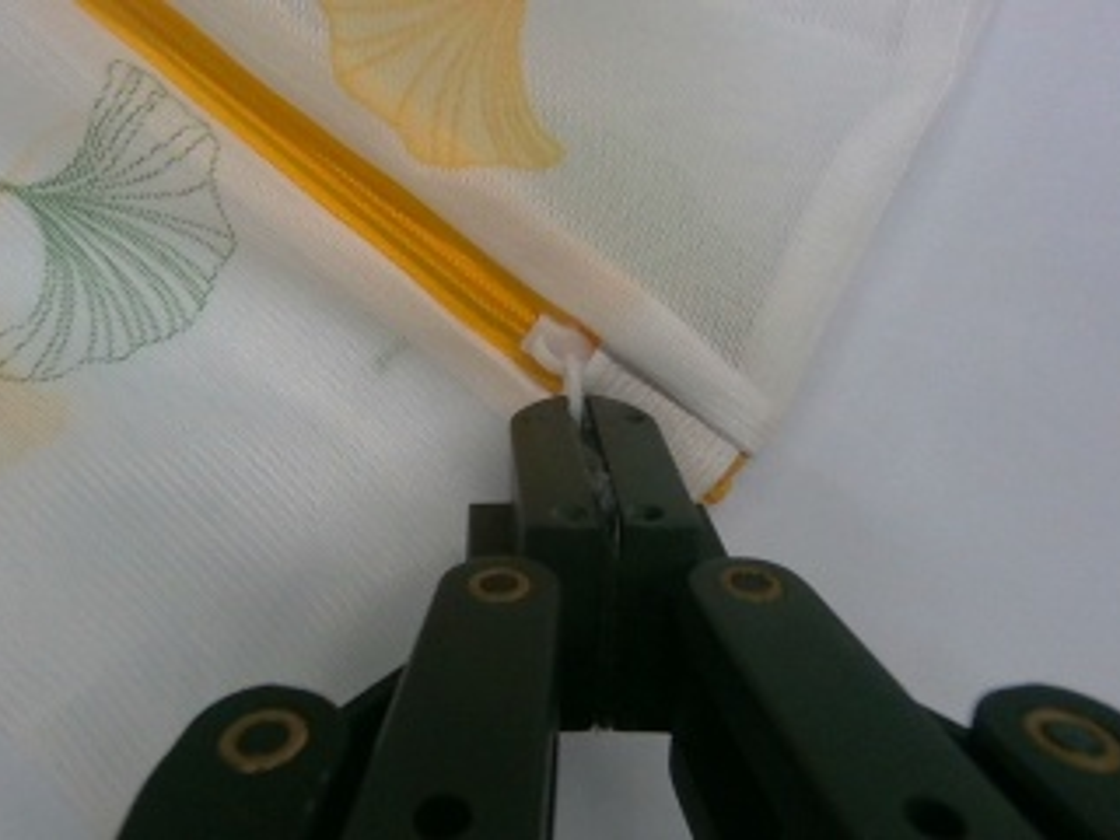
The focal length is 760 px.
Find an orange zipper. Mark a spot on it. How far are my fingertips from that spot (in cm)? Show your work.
Where the fingertips would meet: at (573, 463), depth: about 11.2 cm
Orange zipper: at (334, 173), depth: about 12.5 cm
Forward = object depth - fingertip depth = 12.5 - 11.2 = 1.3 cm
Right of the fingertips: about -3.8 cm
Down from the fingertips: about -4.7 cm
Total distance = sqrt(forward^2 + right^2 + down^2) = sqrt(1.3^2 + (-3.8)^2 + (-4.7)^2) = 6.2 cm
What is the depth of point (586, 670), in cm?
7.7
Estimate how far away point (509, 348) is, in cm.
10.4
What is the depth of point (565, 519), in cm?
7.8
